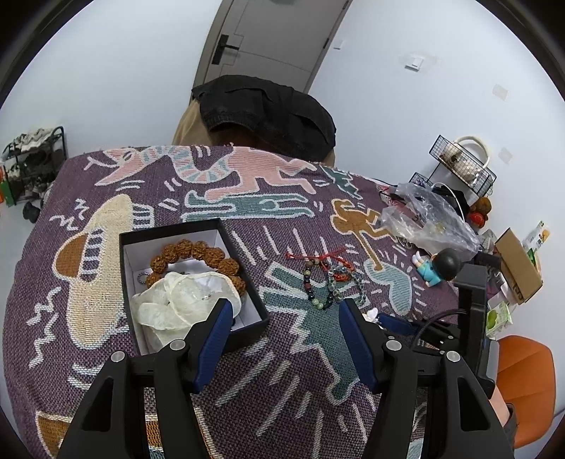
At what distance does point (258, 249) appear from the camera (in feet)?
0.918

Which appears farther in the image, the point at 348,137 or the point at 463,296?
the point at 348,137

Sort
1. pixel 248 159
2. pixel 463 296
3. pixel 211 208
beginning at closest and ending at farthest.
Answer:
1. pixel 463 296
2. pixel 211 208
3. pixel 248 159

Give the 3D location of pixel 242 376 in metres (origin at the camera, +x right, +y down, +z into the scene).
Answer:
(-0.038, 0.117, 0.167)

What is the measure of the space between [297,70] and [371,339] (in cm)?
181.1

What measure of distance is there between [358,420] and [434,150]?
2.845ft

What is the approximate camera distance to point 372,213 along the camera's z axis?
0.466 m

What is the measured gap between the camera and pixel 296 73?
127.3 centimetres

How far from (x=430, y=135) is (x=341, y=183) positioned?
65.9cm

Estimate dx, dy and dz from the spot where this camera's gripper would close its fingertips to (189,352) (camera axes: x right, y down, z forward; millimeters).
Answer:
(-38, 8, -58)

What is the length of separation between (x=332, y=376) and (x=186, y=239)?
8.03 inches

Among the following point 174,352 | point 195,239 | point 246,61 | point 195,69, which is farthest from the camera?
point 246,61

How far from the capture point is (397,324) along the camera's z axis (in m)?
0.235

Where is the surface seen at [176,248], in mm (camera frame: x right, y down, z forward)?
(-104, 3, 191)

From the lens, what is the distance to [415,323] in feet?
0.741

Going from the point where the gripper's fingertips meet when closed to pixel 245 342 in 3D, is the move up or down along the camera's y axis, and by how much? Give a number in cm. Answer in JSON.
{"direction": "down", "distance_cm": 4.9}

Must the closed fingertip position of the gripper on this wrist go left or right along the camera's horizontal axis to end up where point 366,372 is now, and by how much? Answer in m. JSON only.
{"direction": "right", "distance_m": 0.033}

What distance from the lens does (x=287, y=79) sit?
129.8 centimetres

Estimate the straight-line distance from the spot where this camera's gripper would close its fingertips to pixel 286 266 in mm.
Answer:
146

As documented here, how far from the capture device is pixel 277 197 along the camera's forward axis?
377 mm

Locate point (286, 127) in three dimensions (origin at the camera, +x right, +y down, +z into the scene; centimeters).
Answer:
(0.6, -35.4, 58.6)

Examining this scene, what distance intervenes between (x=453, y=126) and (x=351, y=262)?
0.872m

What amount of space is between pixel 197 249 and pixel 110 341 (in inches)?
4.99

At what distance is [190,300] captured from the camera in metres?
0.152

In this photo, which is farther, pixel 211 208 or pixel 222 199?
pixel 222 199

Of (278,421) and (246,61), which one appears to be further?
(246,61)

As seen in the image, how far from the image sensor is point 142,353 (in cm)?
11.1
